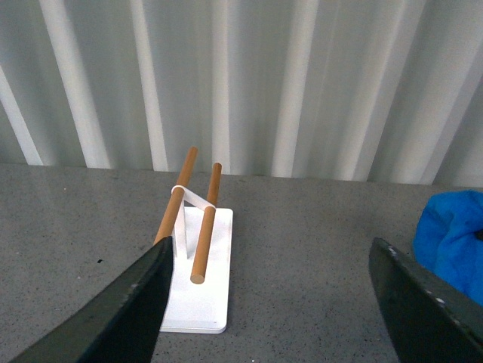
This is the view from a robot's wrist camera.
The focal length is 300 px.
Aiming the tool tip at the towel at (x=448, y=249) without moving forward requires 0.237 m right and 0.172 m down.
For the fingertips to be even with the towel, the arm must advance 0.191 m.
